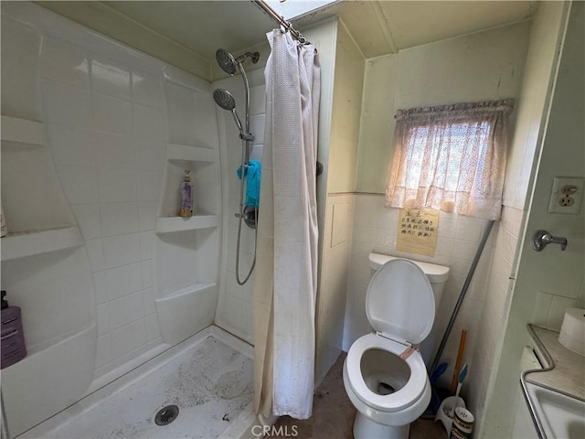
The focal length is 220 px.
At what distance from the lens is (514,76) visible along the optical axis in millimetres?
1098

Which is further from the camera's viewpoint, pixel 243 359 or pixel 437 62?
pixel 243 359

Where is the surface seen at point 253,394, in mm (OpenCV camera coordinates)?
(-226, 1018, 1308)

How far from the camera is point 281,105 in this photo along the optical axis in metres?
0.95

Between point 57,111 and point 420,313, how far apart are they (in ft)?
6.65

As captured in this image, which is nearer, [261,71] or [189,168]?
[261,71]

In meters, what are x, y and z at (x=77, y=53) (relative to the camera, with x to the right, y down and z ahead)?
(-1.00, -0.77, 1.05)

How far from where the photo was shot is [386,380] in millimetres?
1293

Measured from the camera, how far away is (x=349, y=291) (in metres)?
1.65

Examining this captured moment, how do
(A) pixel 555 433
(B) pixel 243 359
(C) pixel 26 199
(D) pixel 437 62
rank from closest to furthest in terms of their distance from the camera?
(A) pixel 555 433 < (C) pixel 26 199 < (D) pixel 437 62 < (B) pixel 243 359

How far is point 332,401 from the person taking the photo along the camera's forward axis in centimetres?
136

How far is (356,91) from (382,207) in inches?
29.2

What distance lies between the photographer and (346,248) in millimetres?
1550

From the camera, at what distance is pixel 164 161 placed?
4.66ft

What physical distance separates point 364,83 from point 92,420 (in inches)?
94.7

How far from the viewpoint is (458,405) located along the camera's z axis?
1.18 meters

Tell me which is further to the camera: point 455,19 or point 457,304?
point 457,304

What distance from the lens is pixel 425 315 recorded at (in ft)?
3.89

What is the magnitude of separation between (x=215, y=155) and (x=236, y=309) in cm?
116

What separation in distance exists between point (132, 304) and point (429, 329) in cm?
170

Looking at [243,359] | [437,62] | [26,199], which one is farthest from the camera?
[243,359]

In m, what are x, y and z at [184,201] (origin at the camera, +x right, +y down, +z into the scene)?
(-0.74, -0.12, 1.53)

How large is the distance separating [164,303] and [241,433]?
2.90 ft
